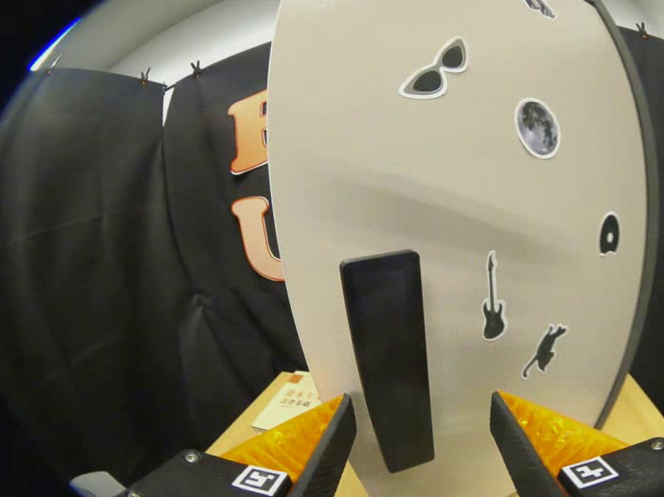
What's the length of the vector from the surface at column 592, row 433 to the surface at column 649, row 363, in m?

1.146 m

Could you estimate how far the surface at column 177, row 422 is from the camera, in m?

0.908 m

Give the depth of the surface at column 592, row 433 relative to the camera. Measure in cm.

6.7 cm

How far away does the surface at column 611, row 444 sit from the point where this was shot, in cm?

5.5 cm

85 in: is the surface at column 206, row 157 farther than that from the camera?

no

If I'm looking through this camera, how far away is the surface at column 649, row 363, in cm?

58.5 cm

